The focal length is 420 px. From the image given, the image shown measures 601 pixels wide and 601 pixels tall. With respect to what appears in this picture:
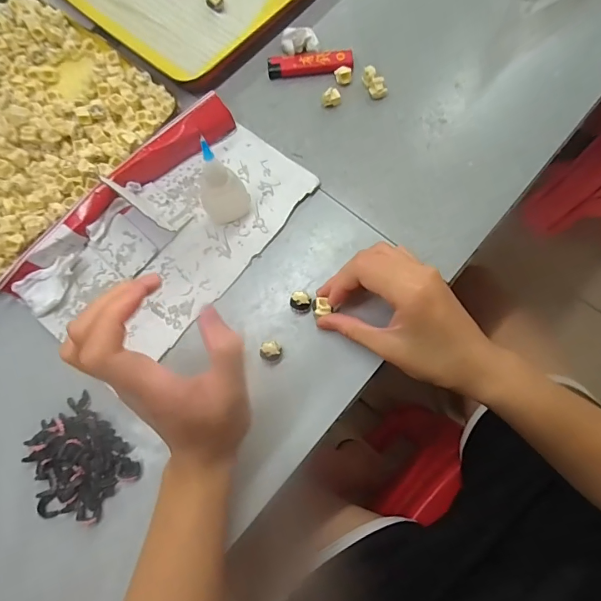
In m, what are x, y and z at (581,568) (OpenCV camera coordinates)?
(0.220, 0.210, 0.330)

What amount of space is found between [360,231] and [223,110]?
16.1 cm

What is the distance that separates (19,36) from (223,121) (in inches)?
8.53

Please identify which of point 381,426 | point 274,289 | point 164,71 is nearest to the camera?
point 274,289

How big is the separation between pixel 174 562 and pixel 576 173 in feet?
3.693

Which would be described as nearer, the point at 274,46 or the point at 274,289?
the point at 274,289

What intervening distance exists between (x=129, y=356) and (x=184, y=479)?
3.99 inches

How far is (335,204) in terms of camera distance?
359 millimetres

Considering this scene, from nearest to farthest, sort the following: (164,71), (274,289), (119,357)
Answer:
(119,357) < (274,289) < (164,71)

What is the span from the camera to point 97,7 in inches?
16.36

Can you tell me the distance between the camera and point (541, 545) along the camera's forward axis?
0.365 m

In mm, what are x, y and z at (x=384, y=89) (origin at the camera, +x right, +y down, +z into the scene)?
(76, -190, 381)

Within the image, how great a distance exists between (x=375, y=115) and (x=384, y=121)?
0.034ft

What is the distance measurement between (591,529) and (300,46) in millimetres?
490

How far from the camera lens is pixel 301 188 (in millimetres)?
362

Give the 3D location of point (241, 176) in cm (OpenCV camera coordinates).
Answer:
(-5.1, -10.9, 36.9)

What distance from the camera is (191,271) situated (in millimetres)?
348

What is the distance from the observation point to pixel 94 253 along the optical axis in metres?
0.353

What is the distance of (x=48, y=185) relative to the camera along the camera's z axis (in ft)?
1.114

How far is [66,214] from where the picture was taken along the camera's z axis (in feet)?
1.119

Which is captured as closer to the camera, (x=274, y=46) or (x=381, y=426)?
(x=274, y=46)

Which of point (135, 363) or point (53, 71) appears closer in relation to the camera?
point (135, 363)

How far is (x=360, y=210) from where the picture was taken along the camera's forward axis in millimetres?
357
